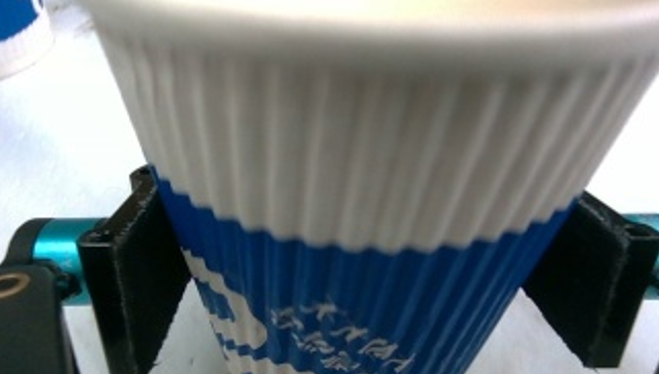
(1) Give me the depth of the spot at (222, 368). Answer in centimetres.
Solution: About 12 centimetres.
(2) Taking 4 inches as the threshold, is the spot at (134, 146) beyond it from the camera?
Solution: yes
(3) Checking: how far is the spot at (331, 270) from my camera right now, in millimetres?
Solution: That's 55 millimetres.
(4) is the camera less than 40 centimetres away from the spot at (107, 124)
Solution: yes
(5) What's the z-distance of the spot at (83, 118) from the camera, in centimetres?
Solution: About 19 centimetres from the camera.
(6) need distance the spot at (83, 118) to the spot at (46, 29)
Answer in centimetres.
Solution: About 7 centimetres.
